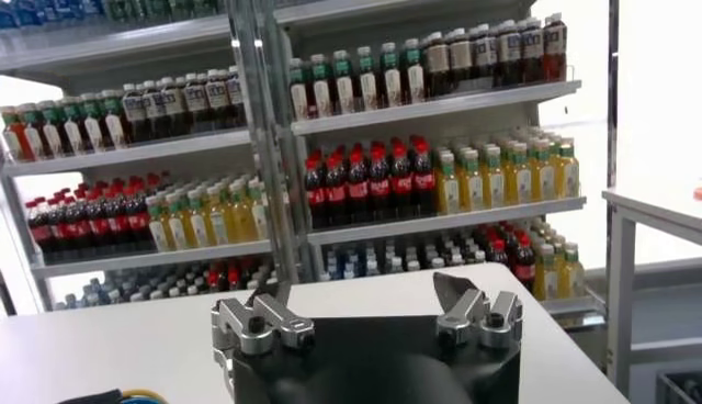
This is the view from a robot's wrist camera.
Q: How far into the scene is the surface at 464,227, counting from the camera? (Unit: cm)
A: 137.4 cm
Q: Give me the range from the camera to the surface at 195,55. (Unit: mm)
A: 1352 mm
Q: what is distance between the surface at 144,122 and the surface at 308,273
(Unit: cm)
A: 74.2 cm
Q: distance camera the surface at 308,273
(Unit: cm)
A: 119.5 cm
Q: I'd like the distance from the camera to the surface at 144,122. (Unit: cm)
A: 120.0 cm
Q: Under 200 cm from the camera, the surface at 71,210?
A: yes
